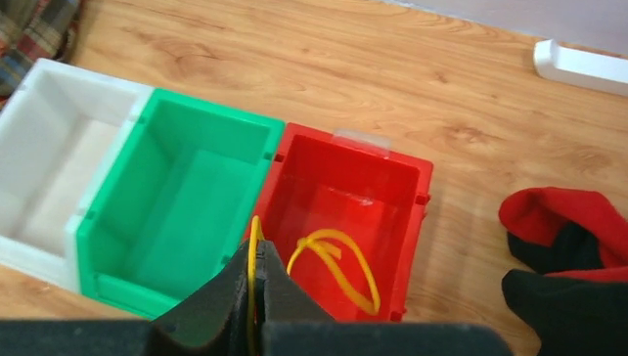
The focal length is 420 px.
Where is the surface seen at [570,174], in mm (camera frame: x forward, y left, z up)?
(420, -242, 3)

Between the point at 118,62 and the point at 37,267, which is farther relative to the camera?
the point at 118,62

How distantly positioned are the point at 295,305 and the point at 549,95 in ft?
1.507

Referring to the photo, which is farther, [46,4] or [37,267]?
[46,4]

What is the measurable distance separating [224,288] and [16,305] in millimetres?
363

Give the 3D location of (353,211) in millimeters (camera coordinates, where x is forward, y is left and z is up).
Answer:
(394, -36, -32)

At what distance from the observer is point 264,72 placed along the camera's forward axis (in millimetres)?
464

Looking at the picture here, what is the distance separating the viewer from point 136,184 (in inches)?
13.67

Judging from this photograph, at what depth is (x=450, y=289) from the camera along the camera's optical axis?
368 mm

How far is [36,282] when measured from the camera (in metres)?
0.357

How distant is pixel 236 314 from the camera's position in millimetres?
80

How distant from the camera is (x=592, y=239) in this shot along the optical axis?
31.9 cm

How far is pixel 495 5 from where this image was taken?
18.69 inches

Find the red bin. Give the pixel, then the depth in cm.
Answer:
(398, 184), 35.8 cm

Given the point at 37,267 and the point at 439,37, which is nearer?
the point at 37,267

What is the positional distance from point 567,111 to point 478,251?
184 millimetres

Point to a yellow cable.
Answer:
[341,262]

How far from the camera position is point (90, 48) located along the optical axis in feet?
1.558

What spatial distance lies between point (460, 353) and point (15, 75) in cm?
51.2
